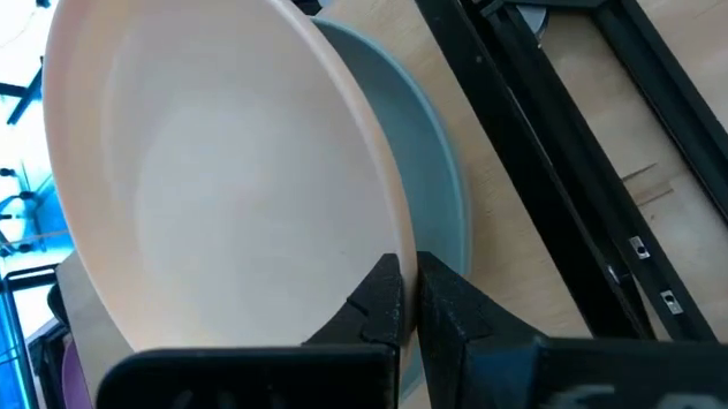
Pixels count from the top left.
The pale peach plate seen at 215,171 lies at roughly 15.1 cm from the camera.
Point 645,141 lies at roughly 23.7 cm from the camera.
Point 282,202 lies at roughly 13.6 cm from the camera.
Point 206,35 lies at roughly 13.0 cm from the camera.
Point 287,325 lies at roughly 14.3 cm from the camera.
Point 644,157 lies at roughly 23.8 cm from the camera.
